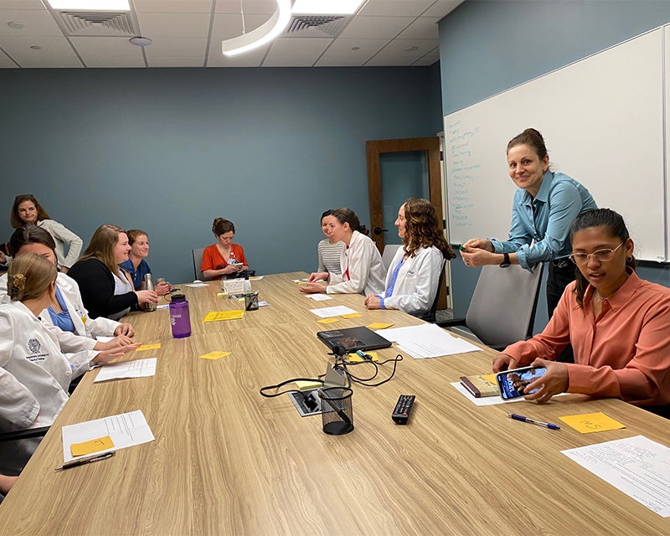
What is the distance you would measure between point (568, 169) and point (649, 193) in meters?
0.70

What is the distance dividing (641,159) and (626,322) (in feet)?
5.77

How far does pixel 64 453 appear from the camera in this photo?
1.30 metres

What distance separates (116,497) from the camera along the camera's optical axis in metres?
1.09

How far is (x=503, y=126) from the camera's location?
13.5 feet

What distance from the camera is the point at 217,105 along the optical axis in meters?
5.99

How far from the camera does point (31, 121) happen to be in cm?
548

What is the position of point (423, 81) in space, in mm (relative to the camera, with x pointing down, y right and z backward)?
(-2355, 1117, -6543)

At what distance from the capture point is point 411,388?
62.9 inches

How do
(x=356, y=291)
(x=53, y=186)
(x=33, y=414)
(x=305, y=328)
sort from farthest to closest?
(x=53, y=186) → (x=356, y=291) → (x=305, y=328) → (x=33, y=414)

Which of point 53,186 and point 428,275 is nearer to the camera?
point 428,275

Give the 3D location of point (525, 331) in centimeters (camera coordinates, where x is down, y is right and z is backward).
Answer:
(28, 83, -226)

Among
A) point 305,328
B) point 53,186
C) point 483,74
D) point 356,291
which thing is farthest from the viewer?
point 53,186

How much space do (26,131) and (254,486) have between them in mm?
5692

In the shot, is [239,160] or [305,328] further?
[239,160]

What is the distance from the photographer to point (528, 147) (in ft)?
8.52

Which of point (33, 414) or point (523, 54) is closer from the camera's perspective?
point (33, 414)

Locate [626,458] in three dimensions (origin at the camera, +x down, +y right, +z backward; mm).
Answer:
(392, 599, -1065)

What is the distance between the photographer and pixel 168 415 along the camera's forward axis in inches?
59.7

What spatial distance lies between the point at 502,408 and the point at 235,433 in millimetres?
712

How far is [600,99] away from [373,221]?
11.8ft

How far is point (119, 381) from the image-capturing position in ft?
6.20

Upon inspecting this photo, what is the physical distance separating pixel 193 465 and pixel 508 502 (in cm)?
70
